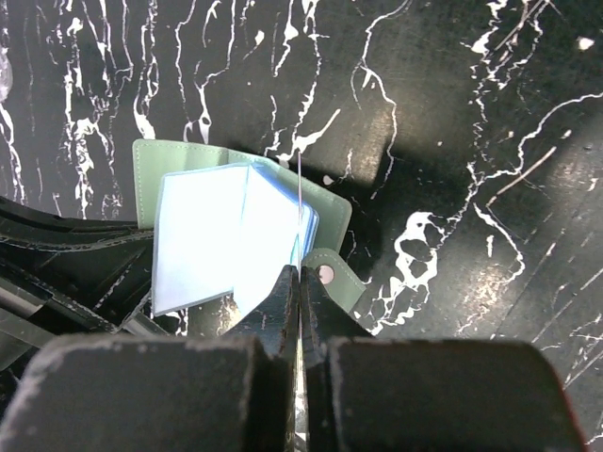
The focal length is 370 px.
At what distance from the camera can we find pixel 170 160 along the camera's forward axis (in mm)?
233

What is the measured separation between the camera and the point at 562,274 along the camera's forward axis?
16.4 cm

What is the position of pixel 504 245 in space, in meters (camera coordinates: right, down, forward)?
(0.094, 0.007, 0.173)

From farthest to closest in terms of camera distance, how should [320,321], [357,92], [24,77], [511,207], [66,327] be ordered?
[24,77]
[66,327]
[357,92]
[511,207]
[320,321]

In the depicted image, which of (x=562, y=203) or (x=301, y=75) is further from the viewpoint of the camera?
(x=301, y=75)

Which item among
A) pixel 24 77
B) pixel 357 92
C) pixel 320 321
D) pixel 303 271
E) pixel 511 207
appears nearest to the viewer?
pixel 320 321

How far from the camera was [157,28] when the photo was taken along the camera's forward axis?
24.6 centimetres

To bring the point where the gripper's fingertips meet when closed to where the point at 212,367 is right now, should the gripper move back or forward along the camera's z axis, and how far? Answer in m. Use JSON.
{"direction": "back", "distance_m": 0.116}

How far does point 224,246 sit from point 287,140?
75 millimetres

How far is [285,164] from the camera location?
223 millimetres

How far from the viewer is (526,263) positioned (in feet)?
0.557

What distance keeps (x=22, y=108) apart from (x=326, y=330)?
0.423m

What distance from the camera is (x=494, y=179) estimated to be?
168 millimetres

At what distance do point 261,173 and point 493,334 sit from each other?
0.494 ft

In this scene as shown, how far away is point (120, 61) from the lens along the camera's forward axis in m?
0.273

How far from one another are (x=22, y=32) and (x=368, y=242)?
1.195 feet

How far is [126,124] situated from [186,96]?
72 millimetres

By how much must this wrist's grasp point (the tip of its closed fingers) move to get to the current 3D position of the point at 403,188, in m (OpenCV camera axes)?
(0.052, -0.041, 0.041)

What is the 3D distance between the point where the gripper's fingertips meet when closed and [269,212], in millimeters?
65

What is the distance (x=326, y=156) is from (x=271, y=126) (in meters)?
0.040

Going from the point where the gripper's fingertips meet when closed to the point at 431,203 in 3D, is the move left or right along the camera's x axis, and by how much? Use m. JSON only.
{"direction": "right", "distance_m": 0.065}

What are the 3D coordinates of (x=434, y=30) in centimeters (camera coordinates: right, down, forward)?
(5.8, -9.0, 16.4)

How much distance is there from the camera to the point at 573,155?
5.92 inches

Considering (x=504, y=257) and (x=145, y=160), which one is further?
(x=145, y=160)

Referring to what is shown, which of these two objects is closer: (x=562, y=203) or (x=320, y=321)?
(x=320, y=321)

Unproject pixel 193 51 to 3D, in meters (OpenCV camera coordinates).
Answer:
(-0.072, -0.115, 0.236)

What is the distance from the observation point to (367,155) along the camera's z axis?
195 mm
